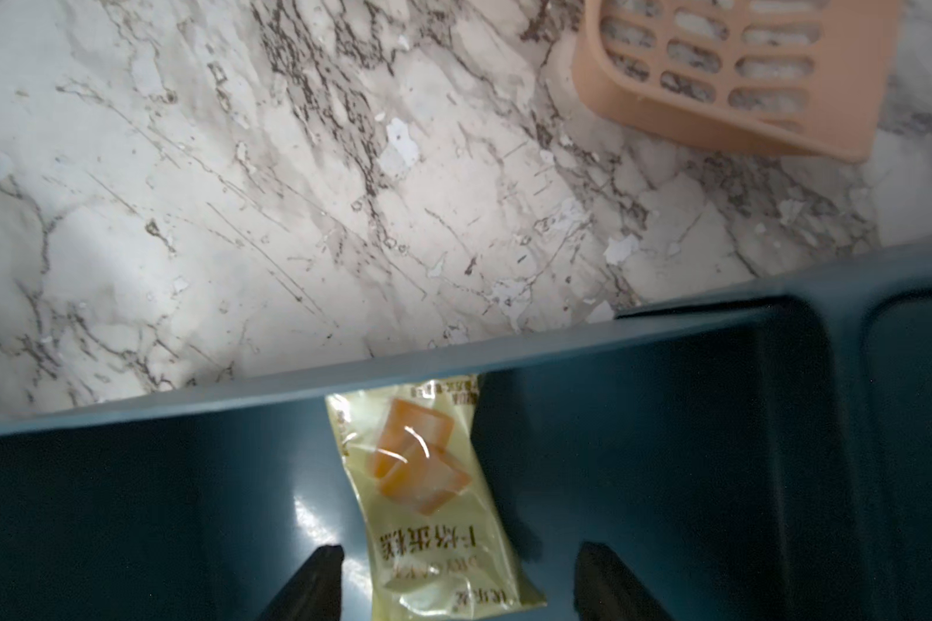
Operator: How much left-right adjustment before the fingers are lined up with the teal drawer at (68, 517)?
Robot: 8.0 centimetres to the left.
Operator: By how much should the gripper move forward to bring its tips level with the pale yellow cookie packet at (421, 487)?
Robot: Still 1.6 centimetres.
